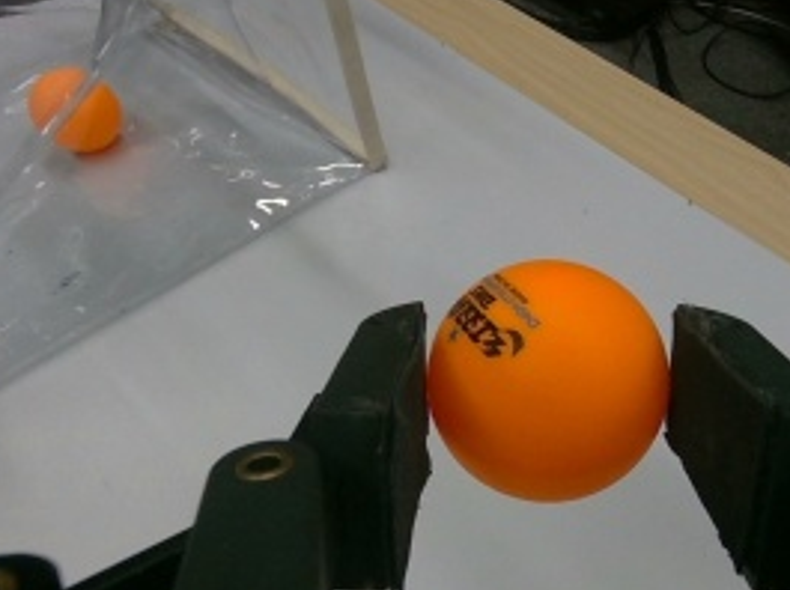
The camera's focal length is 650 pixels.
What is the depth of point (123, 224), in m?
0.32
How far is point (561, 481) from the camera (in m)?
0.09
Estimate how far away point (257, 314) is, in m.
0.29
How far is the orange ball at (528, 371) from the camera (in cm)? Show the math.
True size ≈ 3.3 cm
Edge pixels: (443, 328), (653, 434)
Apparent size = sqrt((653 - 443)^2 + (434 - 328)^2) = 235 px
Depth = focal length * true size / apparent size = 650 * 3.3 / 235 = 9.1 cm
